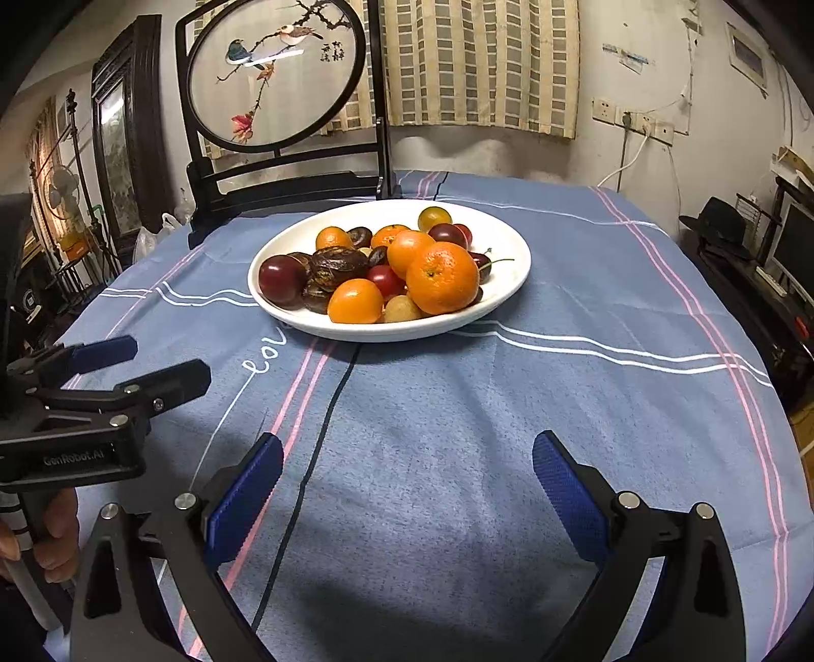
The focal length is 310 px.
Toward the smaller orange near (357, 302) in the image: is the blue cloth near (428, 546) moved up or down? Format: JSON
Answer: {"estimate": "up"}
depth relative to the camera, the biggest orange near (442, 276) vs the white plate near (490, 233): farther or closer? Format: JSON
Answer: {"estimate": "closer"}
If someone dragged the smaller orange near (357, 302) to the white plate near (490, 233), would that drag bring the object closer to the camera or farther from it? Format: JSON
Answer: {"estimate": "farther"}
Assess: is the biggest orange near (442, 276) too wide for a finger spread of 28 mm? Format: JSON
Answer: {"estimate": true}
Given the smaller orange near (357, 302), is the white plate near (490, 233) left or right of it in the image? Format: JSON
Answer: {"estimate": "right"}
The location of the white plate near (490, 233): how do I move the blue cloth near (428, 546) there, using the camera's left/right, up/down and forward/back? Answer in mm. Positive means right and down and forward. Format: JSON
Answer: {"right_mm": 77, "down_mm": -209, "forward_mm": 185}
